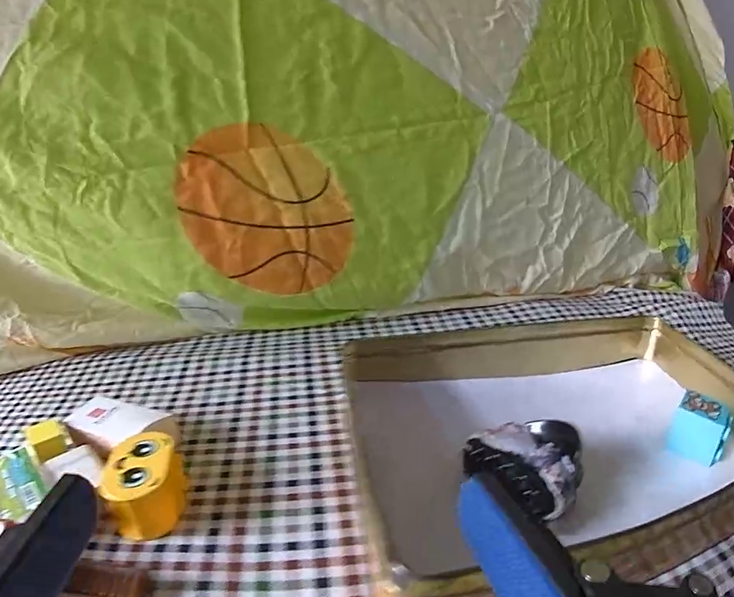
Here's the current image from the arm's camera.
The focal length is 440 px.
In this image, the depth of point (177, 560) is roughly 17 centimeters.
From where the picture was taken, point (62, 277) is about 35 centimeters away.
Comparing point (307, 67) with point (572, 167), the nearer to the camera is point (307, 67).
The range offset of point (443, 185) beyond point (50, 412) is 12 centimeters.
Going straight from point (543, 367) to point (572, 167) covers 25 centimeters.
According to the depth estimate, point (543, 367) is 33 centimeters from the camera.
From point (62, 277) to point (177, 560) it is 31 centimeters.
